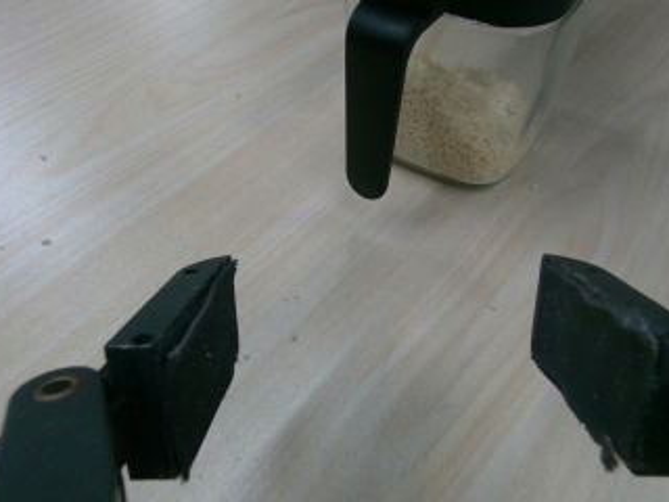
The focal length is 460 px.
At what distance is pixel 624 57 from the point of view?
22.3 centimetres

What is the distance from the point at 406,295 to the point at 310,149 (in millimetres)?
82

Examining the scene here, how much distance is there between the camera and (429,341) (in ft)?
0.46

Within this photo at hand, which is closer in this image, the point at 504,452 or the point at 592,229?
the point at 504,452

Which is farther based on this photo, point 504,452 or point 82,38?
point 82,38

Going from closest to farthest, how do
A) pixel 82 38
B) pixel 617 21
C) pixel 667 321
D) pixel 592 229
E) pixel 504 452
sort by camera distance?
pixel 667 321, pixel 504 452, pixel 592 229, pixel 617 21, pixel 82 38

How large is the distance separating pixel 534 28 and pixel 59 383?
13.4cm

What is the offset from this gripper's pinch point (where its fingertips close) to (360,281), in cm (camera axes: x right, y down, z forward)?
(-0.5, 0.3, 4.3)

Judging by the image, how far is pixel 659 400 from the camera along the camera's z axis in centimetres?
6.4

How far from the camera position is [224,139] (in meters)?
0.20

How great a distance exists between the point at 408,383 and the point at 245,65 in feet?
0.61

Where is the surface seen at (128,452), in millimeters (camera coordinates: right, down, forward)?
(-31, 30, 69)

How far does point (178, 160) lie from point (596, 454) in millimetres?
185

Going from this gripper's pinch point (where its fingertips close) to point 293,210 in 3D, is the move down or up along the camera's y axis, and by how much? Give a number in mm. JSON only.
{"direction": "up", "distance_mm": 23}

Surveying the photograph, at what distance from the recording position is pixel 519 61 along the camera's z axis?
0.14 meters

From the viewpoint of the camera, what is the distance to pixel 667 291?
144 millimetres

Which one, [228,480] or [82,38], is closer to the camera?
[228,480]

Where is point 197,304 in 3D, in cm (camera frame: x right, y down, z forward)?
(-2.4, 0.9, 8.0)

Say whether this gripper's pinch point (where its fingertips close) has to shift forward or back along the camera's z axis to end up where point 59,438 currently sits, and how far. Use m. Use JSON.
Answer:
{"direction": "back", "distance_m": 0.057}

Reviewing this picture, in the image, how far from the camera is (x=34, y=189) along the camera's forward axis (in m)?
0.19

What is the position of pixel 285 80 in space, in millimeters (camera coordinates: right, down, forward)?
(-25, -86, 230)

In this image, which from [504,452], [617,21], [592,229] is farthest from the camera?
[617,21]

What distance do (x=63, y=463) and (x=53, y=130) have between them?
210 millimetres

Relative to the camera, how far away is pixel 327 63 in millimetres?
237

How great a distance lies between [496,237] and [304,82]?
0.13 metres

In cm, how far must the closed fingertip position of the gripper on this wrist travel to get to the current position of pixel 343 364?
3.8

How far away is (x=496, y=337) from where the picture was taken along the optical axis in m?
0.14
